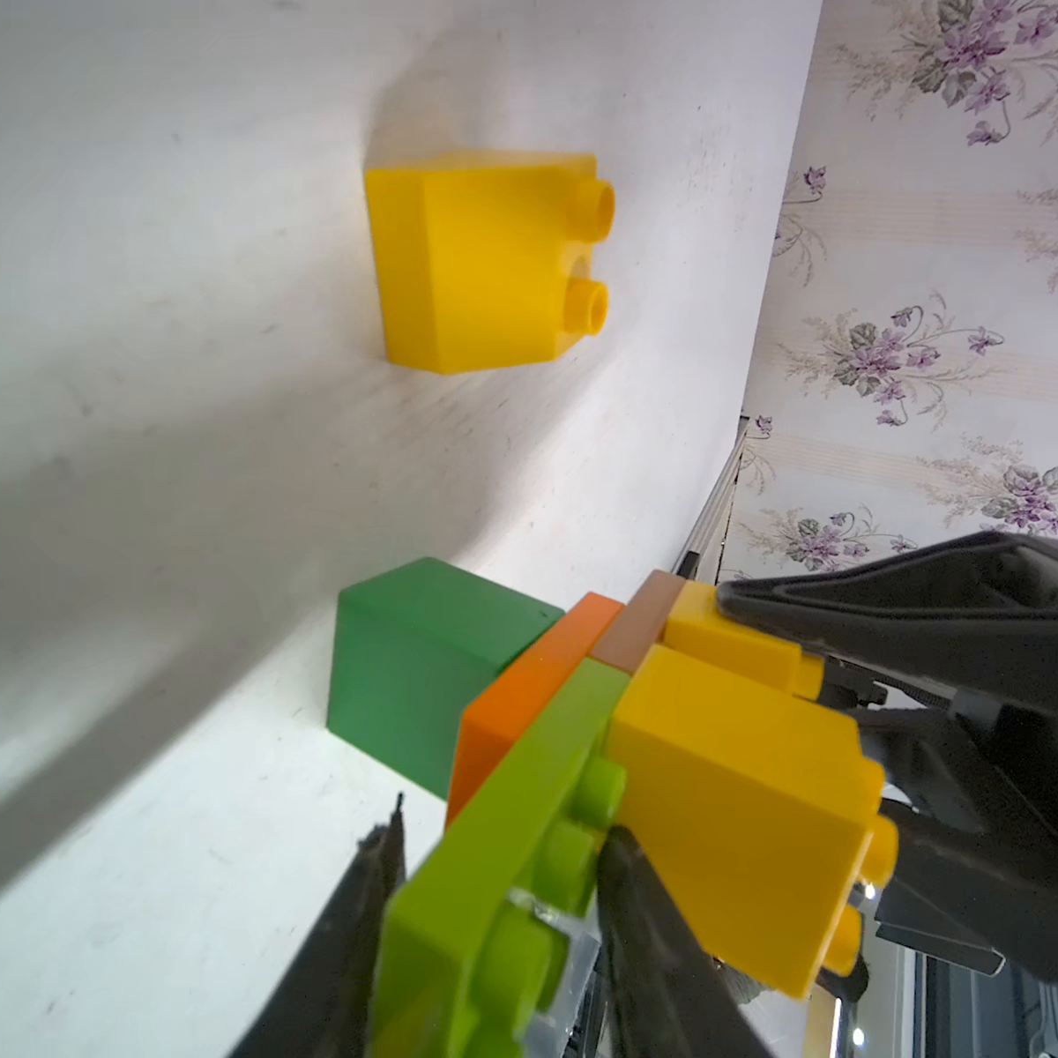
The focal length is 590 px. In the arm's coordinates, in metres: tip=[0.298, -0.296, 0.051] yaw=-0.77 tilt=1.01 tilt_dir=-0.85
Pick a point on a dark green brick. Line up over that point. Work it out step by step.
Dark green brick: at (413, 670)
Going straight down, the gripper lands at: (286, 721)
Offset right in the image ≈ 0.019 m
Offset up in the image ≈ 0.006 m
Image right, in the arm's axes = (cos(yaw), sin(yaw)) = (cos(-0.77), sin(-0.77)) = (0.718, -0.696)
Image up, in the arm's axes = (-sin(yaw), cos(yaw)) = (0.696, 0.718)
Move = offset right · image right + offset up · image up = 0.019 · (0.718, -0.696) + 0.006 · (0.696, 0.718) = (0.018, -0.009) m
Goal = tip + move = (0.298, -0.296) + (0.018, -0.009) = (0.316, -0.305) m
Distance to move = √(0.018² + (-0.009)²) = 0.02012 m
Lined up to begin with (within 0.02 m)? 0.02012 ≥ 0.02, so no
